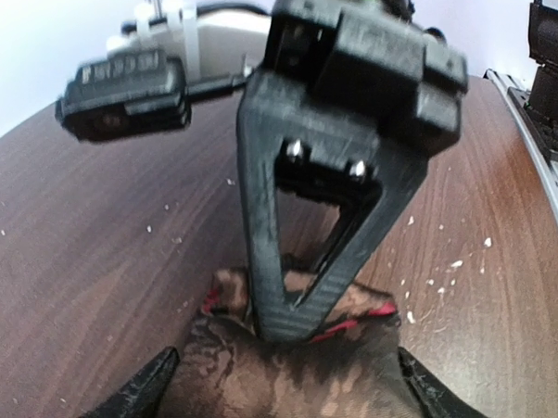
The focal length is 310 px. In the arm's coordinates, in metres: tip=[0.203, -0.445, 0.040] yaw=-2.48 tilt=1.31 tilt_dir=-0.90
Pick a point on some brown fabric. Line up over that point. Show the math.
Brown fabric: at (232, 375)
Where the gripper would land: (287, 393)
Error right in the picture ≈ -0.012 m
Error up in the picture ≈ -0.009 m, after correcting for the viewing angle (in raw pixels, the point is above the landing spot)
Picture right, in the arm's axes = (cos(yaw), sin(yaw)) = (cos(-2.48), sin(-2.48)) = (-0.789, -0.614)
Picture up, in the arm's axes = (-sin(yaw), cos(yaw)) = (0.614, -0.789)
Move = error right × picture right + error up × picture up = -0.012 × (-0.789, -0.614) + (-0.009) × (0.614, -0.789) = (0.004, 0.014) m
New position = tip + move = (0.203, -0.445) + (0.004, 0.014) = (0.207, -0.431) m
Distance to move = √(0.004² + 0.014²) = 0.015 m
Lined up before moving (within 0.02 m)? 0.015 < 0.02, so yes
